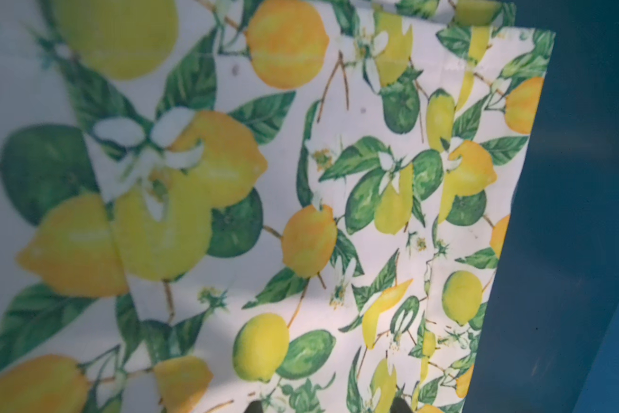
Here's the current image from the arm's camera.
<question>If the end effector should aim straight at the lemon-print skirt at column 205, row 138, what in-plane move is needed? A rough figure will do.</question>
<answer>Left 3 cm; up 7 cm</answer>
<question>How far forward of the tool tip is the lemon-print skirt at column 205, row 138, along the tool axis? A rough figure will do.</question>
<answer>2 cm</answer>
